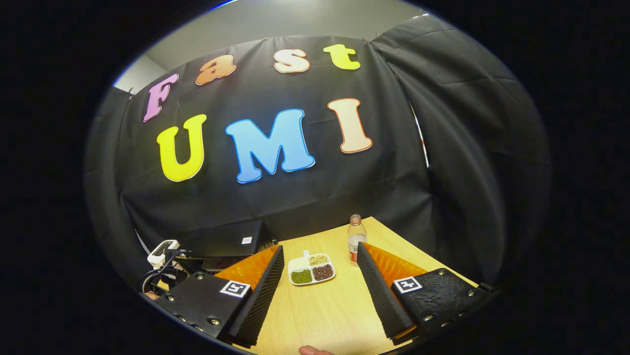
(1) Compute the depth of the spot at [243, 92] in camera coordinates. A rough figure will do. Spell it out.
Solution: Six hundred thirty-one millimetres
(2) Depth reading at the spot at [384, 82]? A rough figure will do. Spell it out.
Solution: Seven hundred sixty-six millimetres
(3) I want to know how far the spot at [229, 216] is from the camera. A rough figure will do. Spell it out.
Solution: Six hundred seventy-three millimetres
